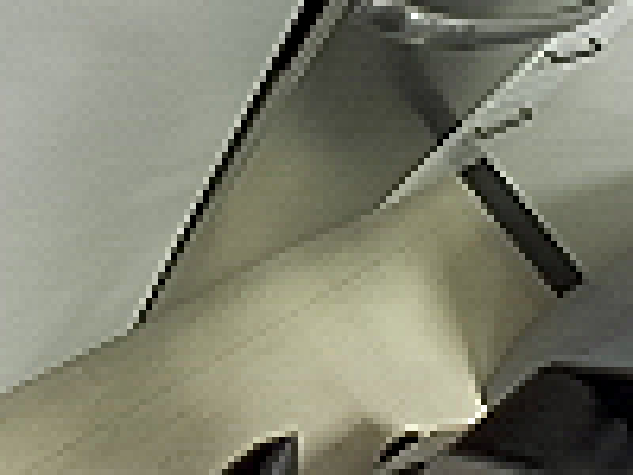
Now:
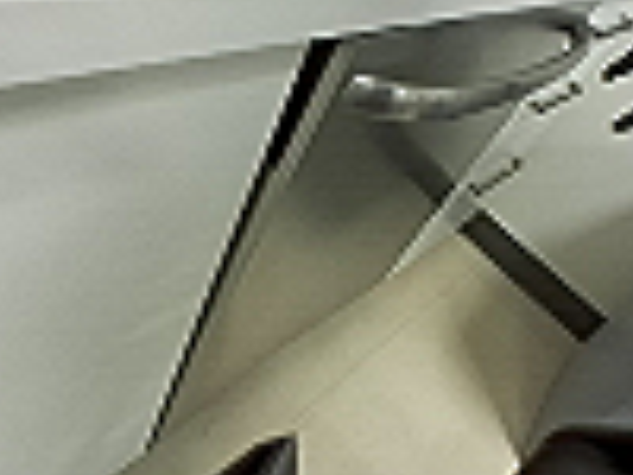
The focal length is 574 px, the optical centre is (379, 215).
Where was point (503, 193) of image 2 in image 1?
[508, 142]
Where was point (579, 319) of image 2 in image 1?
[560, 275]
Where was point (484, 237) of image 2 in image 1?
[483, 184]
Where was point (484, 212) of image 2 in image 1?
[486, 159]
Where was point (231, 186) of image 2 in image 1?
[238, 83]
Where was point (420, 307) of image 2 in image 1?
[410, 240]
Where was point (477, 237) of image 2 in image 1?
[476, 183]
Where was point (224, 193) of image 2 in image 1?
[232, 87]
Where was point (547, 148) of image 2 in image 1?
[558, 104]
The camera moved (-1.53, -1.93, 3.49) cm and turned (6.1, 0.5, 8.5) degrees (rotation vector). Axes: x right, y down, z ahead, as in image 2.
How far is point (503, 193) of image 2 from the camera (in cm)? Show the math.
In image 1: (508, 142)
Lens distortion: small
With the camera's turn undone = (508, 142) rotated by (-6.1, -0.5, -8.5) degrees = (494, 186)
Parallax in x = 494 - 503 = -9 px, too small to triangulate
Depth by eye ~ 161.9 cm
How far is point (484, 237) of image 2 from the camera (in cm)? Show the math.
In image 1: (483, 184)
Lens distortion: small
With the camera's turn undone = (483, 184) rotated by (-6.1, -0.5, -8.5) degrees = (477, 230)
Parallax in x = 477 - 484 = -7 px, too small to triangulate
Depth by eye ~ 168.9 cm
